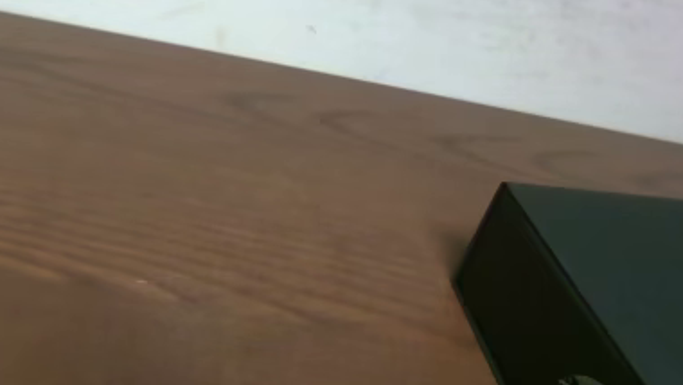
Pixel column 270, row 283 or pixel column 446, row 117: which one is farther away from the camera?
pixel column 446, row 117

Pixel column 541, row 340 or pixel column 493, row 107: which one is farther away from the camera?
pixel column 493, row 107

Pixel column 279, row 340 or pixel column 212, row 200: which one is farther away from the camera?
pixel column 212, row 200

